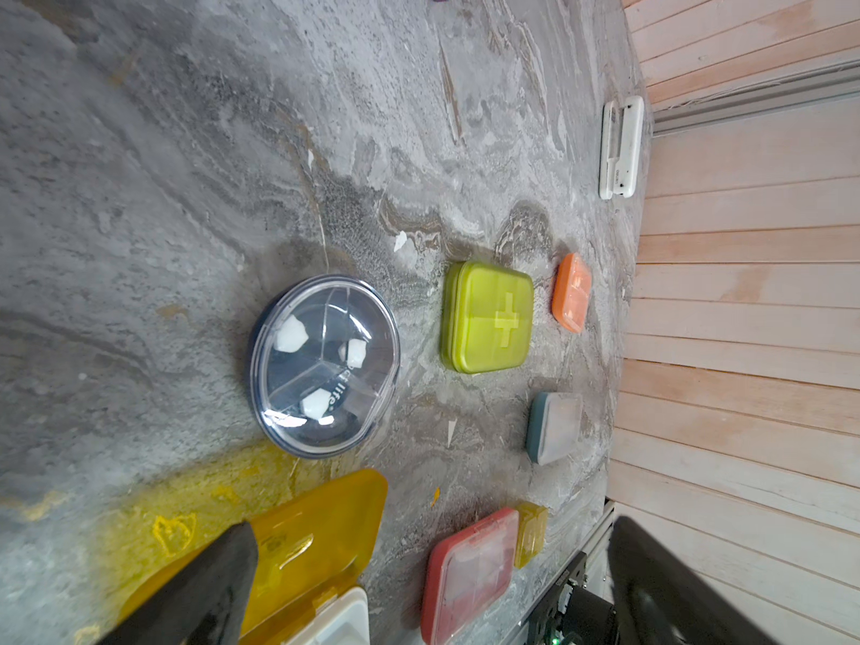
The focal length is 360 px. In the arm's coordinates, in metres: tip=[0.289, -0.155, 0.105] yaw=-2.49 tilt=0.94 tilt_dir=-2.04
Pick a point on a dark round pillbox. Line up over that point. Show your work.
Dark round pillbox: pixel (324, 366)
Going straight down, the gripper lands at: (286, 454)
Error right in the picture ≈ 0.024 m
Error up in the picture ≈ 0.028 m
Picture right, in the arm's axes = (cos(yaw), sin(yaw)) = (cos(-2.49), sin(-2.49)) = (-0.795, -0.606)
Picture up, in the arm's axes = (-sin(yaw), cos(yaw)) = (0.606, -0.795)
Move = error right × picture right + error up × picture up = 0.024 × (-0.795, -0.606) + 0.028 × (0.606, -0.795) = (-0.002, -0.037) m
Target = tip + move = (0.289, -0.155) + (-0.002, -0.037) = (0.287, -0.192) m
Distance to move = √((-0.002)² + (-0.037)²) = 0.037 m
Lined up to begin with (within 0.02 m)? 0.037 ≥ 0.02, so no
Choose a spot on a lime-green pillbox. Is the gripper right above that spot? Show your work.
Lime-green pillbox: pixel (487, 316)
Going straight down, the gripper lands at: (286, 454)
Error right in the picture ≈ 0.139 m
Error up in the picture ≈ 0.042 m
Picture right, in the arm's axes = (cos(yaw), sin(yaw)) = (cos(-2.49), sin(-2.49)) = (-0.795, -0.606)
Picture up, in the arm's axes = (-sin(yaw), cos(yaw)) = (0.606, -0.795)
Move = error right × picture right + error up × picture up = 0.139 × (-0.795, -0.606) + 0.042 × (0.606, -0.795) = (-0.085, -0.118) m
Target = tip + move = (0.289, -0.155) + (-0.085, -0.118) = (0.204, -0.273) m
Distance to move = √((-0.085)² + (-0.118)²) = 0.145 m
Lined up (within 0.02 m)? 0.145 ≥ 0.02, so no
